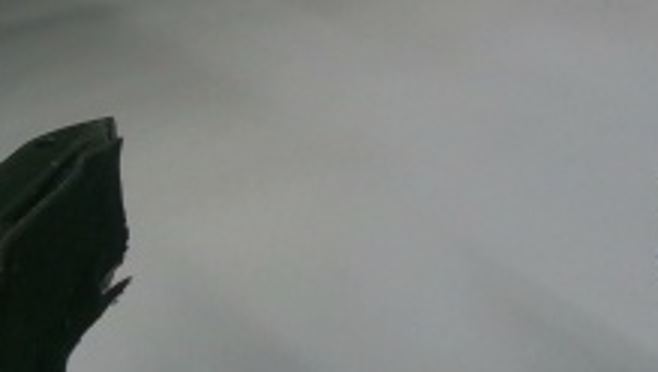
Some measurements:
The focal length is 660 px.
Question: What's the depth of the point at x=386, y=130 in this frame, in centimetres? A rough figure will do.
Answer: Close to 23 centimetres.

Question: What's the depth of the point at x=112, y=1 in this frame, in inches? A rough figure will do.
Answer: Its depth is about 12 inches.

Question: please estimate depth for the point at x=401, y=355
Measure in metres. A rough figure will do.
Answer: That's 0.17 metres.

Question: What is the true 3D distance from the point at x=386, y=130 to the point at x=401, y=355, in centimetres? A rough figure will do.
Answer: Straight line: 9 centimetres.

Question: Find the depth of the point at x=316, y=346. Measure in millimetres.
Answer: I'd say 171 millimetres.

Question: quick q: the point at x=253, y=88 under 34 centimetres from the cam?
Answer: Yes.

